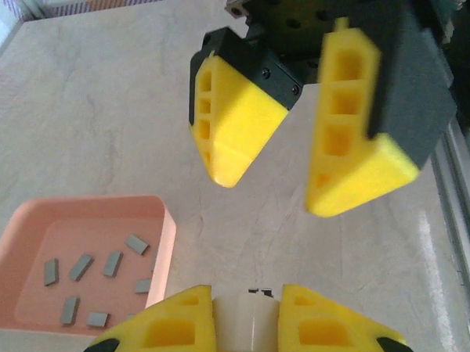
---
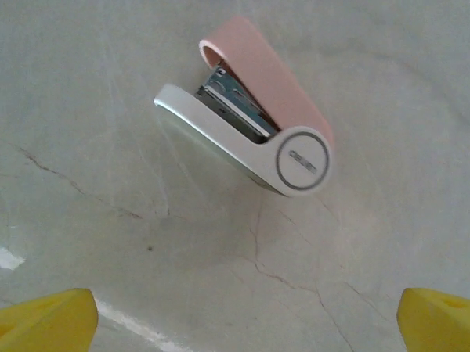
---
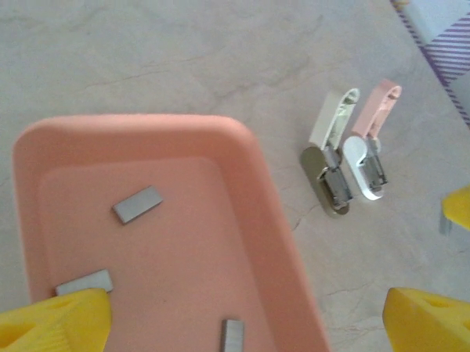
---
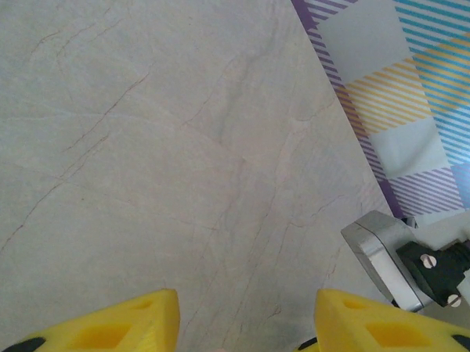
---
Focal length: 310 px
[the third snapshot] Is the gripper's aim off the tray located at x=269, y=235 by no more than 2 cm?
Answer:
no
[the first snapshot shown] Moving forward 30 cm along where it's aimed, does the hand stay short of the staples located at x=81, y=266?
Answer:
no
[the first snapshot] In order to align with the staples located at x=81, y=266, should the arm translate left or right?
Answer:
left
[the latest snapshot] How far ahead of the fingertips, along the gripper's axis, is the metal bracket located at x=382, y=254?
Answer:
4.0 cm
